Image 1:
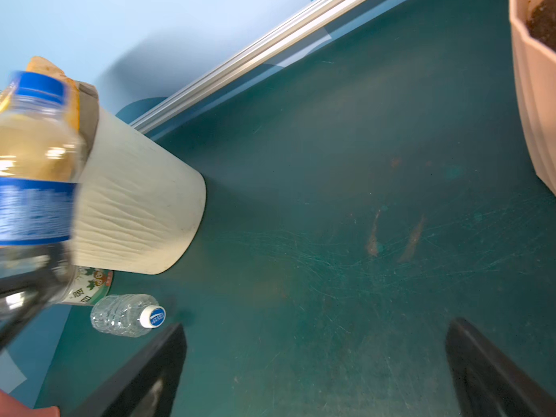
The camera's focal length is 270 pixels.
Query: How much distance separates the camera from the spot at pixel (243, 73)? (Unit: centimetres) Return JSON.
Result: {"estimate_cm": 55.7}
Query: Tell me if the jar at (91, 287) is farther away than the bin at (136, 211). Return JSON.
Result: {"estimate": true}
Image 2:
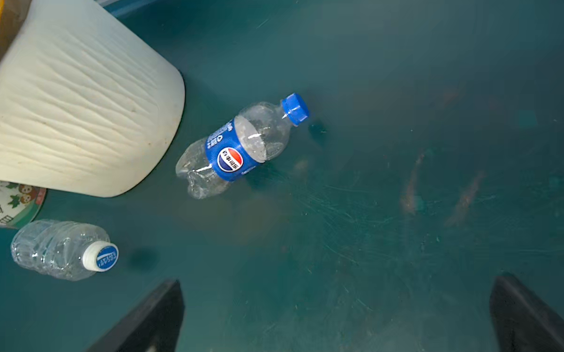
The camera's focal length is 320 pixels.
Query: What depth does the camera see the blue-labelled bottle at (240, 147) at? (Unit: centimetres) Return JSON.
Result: {"estimate_cm": 34.2}
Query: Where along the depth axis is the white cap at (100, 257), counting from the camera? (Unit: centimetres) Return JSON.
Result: {"estimate_cm": 43.2}
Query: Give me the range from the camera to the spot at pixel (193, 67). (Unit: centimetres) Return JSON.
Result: {"estimate_cm": 51.5}
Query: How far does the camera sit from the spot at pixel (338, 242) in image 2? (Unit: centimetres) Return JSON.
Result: {"estimate_cm": 31.2}
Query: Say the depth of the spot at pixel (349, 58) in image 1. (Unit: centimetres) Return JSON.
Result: {"estimate_cm": 44.2}
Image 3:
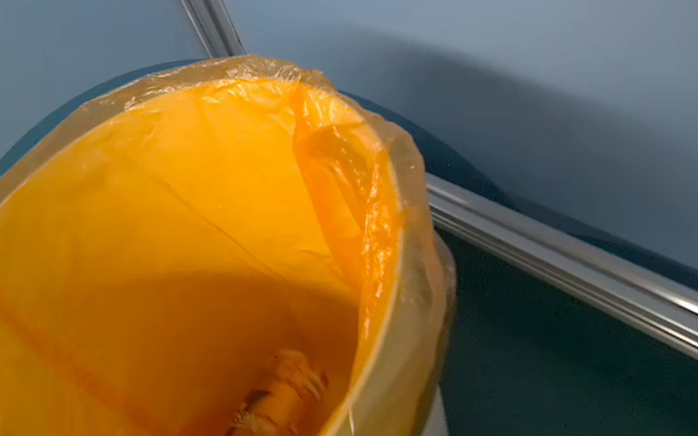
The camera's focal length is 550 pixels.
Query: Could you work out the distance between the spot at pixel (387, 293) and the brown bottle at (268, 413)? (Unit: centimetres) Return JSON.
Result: {"estimate_cm": 24.8}
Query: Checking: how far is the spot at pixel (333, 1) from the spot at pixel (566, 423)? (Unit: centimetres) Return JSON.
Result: {"estimate_cm": 37.5}
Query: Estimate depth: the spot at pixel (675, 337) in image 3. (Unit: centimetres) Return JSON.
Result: {"estimate_cm": 41.3}
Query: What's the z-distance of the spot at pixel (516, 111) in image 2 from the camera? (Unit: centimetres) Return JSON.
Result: {"estimate_cm": 25.3}
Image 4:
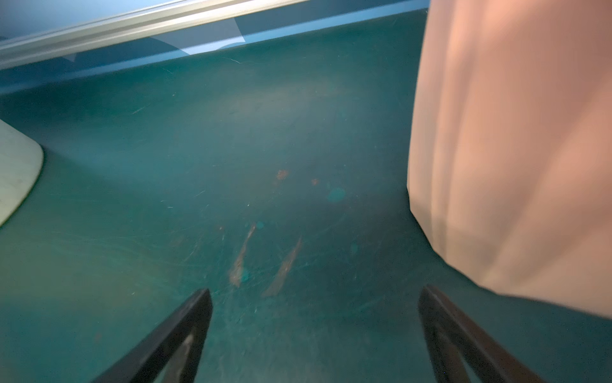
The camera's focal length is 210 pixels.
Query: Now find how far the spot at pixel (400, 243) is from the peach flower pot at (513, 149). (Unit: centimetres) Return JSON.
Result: {"estimate_cm": 13.5}
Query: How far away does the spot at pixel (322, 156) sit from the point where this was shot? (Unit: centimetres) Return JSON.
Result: {"estimate_cm": 25.7}
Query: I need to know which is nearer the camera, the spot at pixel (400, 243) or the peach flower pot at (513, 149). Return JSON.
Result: {"estimate": "peach flower pot at (513, 149)"}
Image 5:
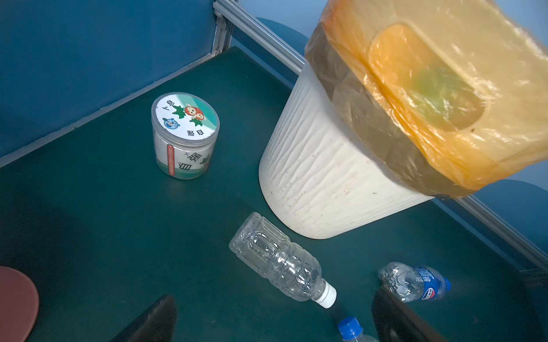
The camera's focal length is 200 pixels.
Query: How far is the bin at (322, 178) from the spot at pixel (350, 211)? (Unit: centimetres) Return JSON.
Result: {"estimate_cm": 5.8}
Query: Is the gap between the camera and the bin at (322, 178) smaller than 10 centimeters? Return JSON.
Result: {"estimate": false}
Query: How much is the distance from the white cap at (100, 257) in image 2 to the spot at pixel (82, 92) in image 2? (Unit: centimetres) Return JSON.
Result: {"estimate_cm": 18.5}
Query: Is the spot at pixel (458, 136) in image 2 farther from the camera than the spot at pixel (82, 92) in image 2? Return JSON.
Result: {"estimate": false}
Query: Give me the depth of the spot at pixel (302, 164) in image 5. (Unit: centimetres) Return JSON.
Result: {"estimate_cm": 24.7}
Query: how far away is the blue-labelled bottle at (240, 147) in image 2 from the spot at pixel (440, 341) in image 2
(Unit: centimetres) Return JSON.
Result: {"estimate_cm": 23.8}
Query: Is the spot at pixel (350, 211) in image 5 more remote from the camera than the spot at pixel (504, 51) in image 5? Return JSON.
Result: {"estimate": true}
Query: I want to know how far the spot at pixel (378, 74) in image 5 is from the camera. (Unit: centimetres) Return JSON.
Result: {"estimate_cm": 15.2}
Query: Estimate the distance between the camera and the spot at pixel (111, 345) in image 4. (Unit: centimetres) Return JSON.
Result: {"estimate_cm": 19.4}
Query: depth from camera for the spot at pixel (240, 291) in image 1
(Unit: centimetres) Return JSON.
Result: {"estimate_cm": 41.4}
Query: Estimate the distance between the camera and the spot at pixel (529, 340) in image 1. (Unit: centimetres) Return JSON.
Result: {"estimate_cm": 20.6}
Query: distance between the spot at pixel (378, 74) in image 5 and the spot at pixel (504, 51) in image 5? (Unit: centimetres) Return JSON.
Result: {"estimate_cm": 6.2}
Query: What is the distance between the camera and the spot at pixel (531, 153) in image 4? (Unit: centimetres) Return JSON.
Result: {"estimate_cm": 7.2}
